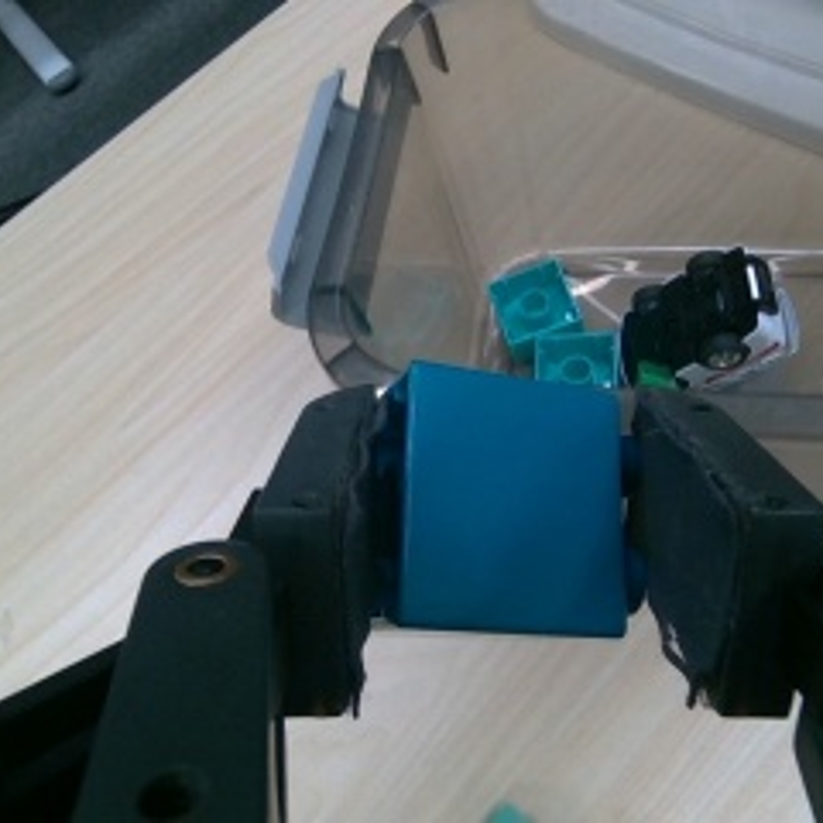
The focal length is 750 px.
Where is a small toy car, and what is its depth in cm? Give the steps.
Location: (711, 327)
Opposite edges: (625, 363), (775, 288)
Apparent span = sqrt((775 - 625)^2 + (363 - 288)^2) = 168 px
Actual span: about 6.2 cm
Distance from the camera = focal length * actual span / apparent span = 750 * 6.2 / 168 = 27.7 cm
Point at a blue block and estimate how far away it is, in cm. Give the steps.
Location: (509, 553)
Opposite edges: (509, 378), (509, 629)
Apparent span = 629 - 378 = 251 px
Actual span: about 3.3 cm
Distance from the camera = focal length * actual span / apparent span = 750 * 3.3 / 251 = 9.9 cm
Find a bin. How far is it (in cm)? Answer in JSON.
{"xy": [450, 183], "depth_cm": 29.3}
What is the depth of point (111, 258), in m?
0.407
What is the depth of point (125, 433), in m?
0.354
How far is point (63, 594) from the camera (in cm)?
32.3
